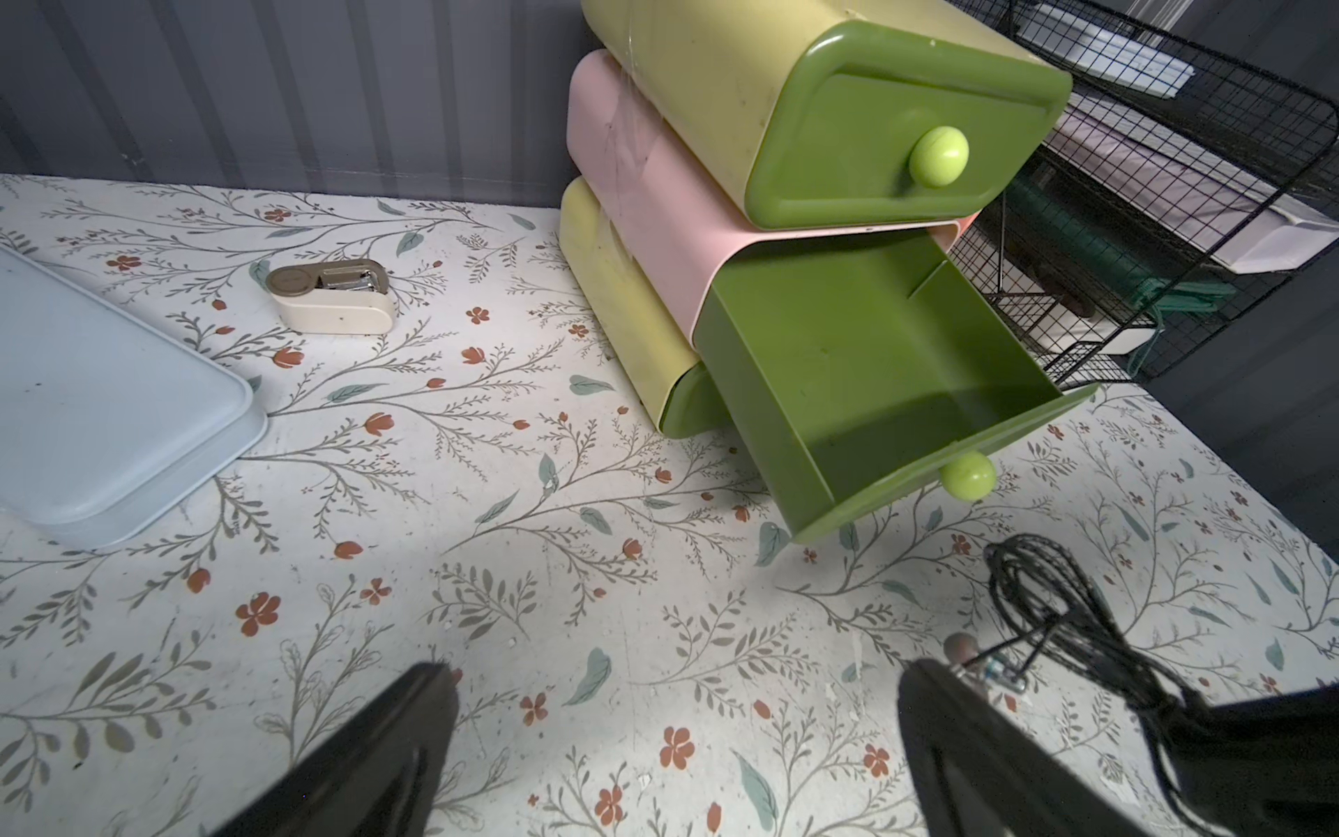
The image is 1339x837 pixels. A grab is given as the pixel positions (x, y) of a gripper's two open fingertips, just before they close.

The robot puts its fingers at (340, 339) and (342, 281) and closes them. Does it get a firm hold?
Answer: Yes

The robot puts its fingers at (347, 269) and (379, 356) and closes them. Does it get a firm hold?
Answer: Yes

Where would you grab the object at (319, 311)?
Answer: [[282, 336], [396, 282]]

